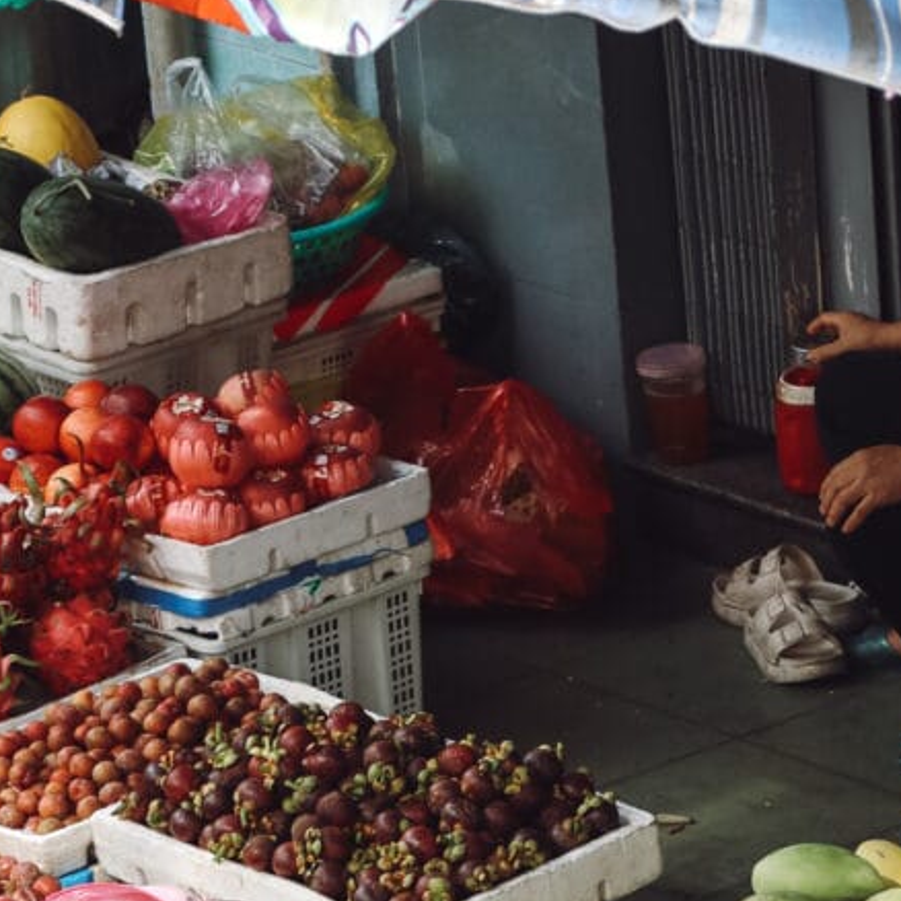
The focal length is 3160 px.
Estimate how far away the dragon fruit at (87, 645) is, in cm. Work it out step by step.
Opposite edges: (31, 660), (127, 622)
True size: about 22.2 cm
Apparent size = sqrt((127 - 31)^2 + (660 - 622)^2) = 103 px
Distance from the camera = focal length * true size / apparent size = 3160 * 22.2 / 103 = 681.1 cm
